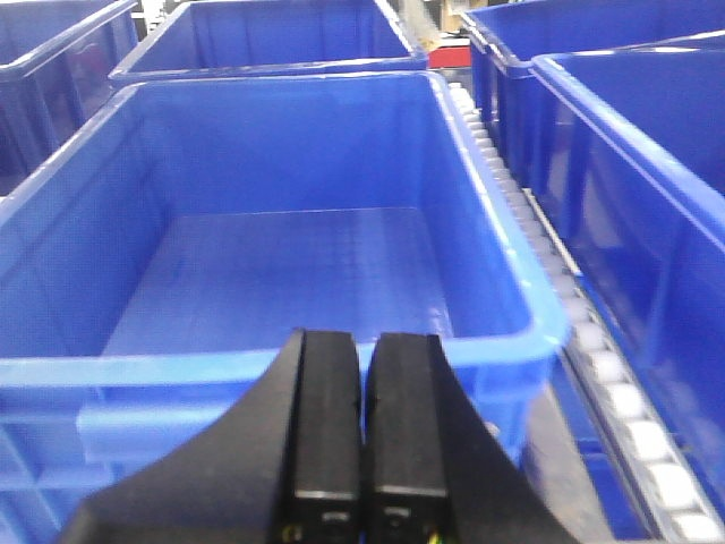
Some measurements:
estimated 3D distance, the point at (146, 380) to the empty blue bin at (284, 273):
324mm.
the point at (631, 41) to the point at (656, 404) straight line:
752mm.
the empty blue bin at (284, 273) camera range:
551mm.
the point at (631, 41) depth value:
957mm.
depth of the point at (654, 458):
388mm.
